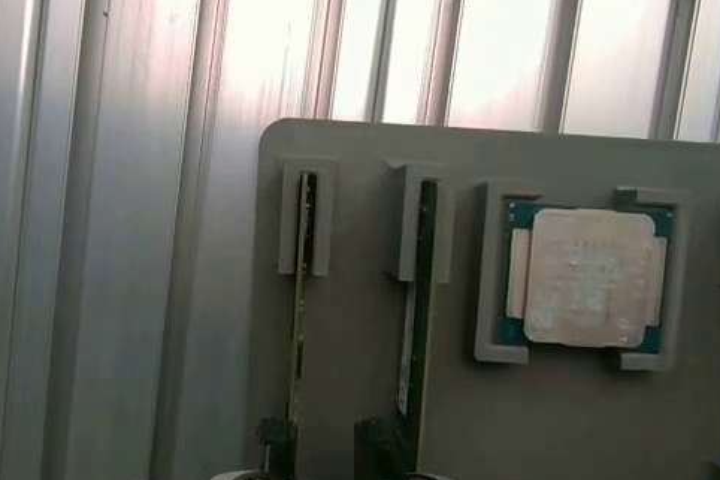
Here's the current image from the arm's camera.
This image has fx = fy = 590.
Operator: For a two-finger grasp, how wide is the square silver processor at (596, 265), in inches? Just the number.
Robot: 1.7
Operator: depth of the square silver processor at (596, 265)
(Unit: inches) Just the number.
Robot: 7.2
